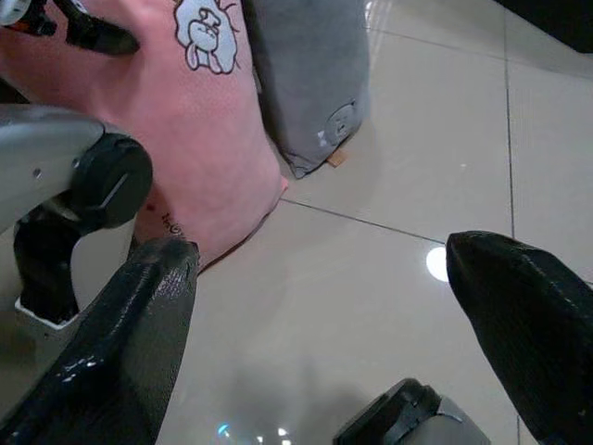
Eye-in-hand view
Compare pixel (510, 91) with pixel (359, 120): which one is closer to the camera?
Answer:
pixel (359, 120)
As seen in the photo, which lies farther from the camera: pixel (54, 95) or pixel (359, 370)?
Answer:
pixel (359, 370)
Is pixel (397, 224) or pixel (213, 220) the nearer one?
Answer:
pixel (213, 220)
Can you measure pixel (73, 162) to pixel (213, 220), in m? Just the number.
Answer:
0.209
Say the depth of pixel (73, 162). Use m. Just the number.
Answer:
0.293
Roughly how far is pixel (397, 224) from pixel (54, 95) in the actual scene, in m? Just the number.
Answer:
0.489
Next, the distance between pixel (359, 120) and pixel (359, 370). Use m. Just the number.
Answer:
0.399
